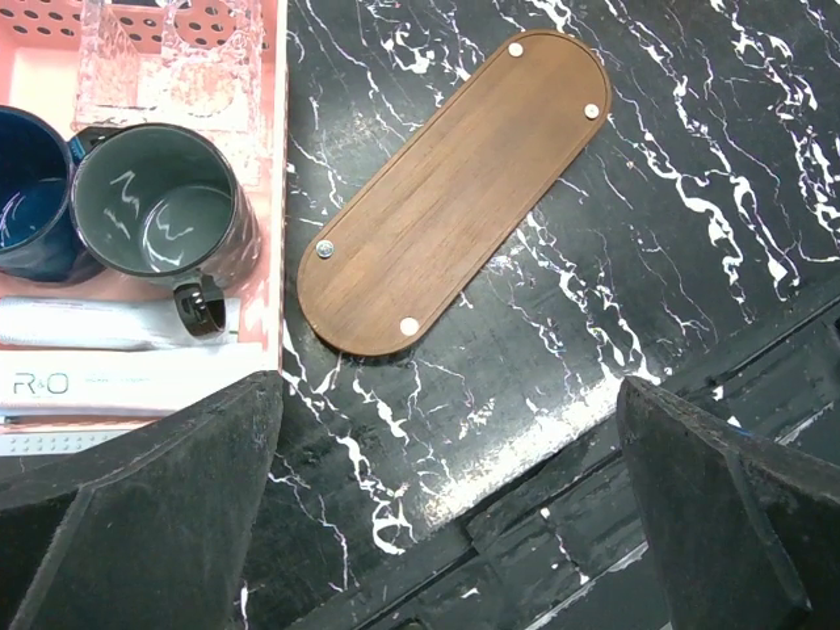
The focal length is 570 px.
Q: How broad is the flat oval wooden tray?
A. 15.4 inches
B. 2.0 inches
C. 4.0 inches
D. 7.8 inches
A: C
Q: Compare the depth of the flat oval wooden tray and the tabletop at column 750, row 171; which is closer to the camera?
A. the flat oval wooden tray
B. the tabletop
A: A
